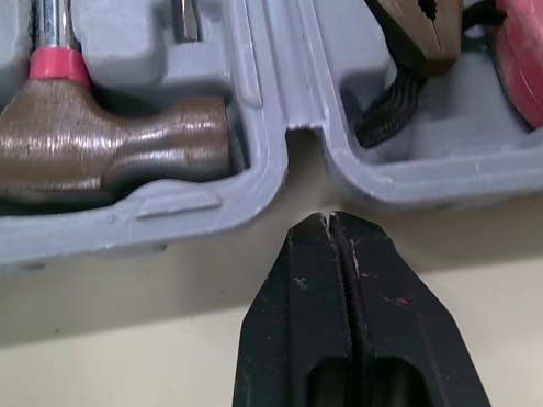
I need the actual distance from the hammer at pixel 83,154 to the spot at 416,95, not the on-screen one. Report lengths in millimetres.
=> 71 millimetres
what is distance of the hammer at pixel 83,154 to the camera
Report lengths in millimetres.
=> 82 millimetres
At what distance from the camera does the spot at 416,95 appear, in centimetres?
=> 9.5 centimetres
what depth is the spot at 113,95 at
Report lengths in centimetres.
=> 9.4 centimetres
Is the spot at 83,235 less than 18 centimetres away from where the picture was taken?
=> yep
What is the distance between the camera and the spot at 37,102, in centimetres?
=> 8.4 centimetres
